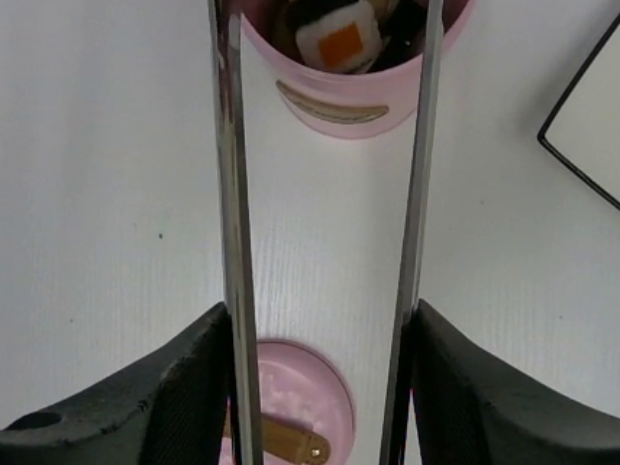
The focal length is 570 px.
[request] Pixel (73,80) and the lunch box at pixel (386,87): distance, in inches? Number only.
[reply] 9.7
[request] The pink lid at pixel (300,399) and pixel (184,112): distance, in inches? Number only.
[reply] 8.0
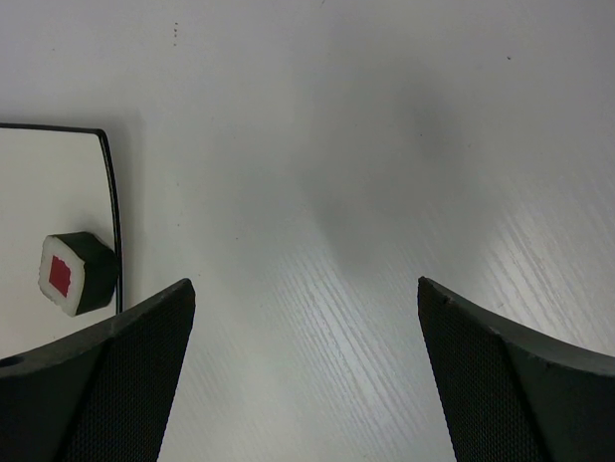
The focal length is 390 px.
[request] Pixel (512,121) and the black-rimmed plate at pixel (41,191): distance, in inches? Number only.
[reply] 11.7
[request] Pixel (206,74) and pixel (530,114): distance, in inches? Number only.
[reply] 7.0
